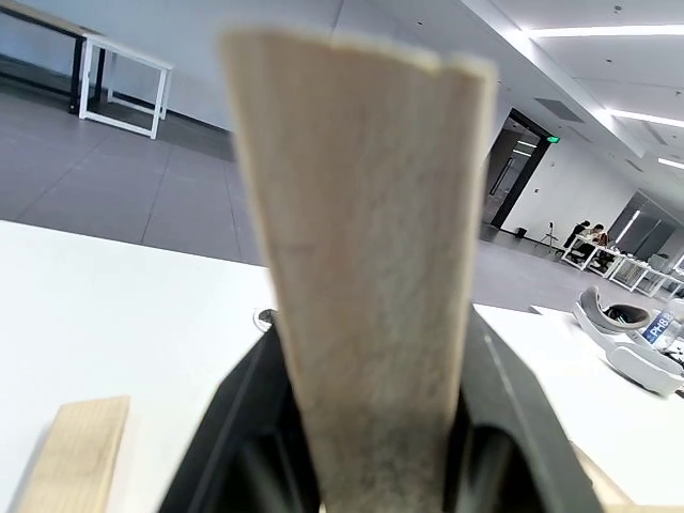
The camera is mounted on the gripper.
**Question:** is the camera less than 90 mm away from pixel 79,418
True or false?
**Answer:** False

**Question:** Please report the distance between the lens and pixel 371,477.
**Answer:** About 2.4 in

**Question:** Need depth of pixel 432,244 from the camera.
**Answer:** About 2.0 in

